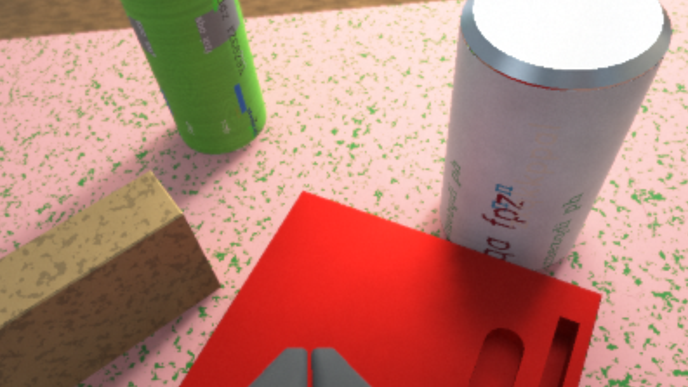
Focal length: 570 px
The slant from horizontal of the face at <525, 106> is 90 deg.
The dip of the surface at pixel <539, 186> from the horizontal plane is 90 deg.
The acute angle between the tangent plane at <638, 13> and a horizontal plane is 0 deg.
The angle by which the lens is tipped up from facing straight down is 37 deg.
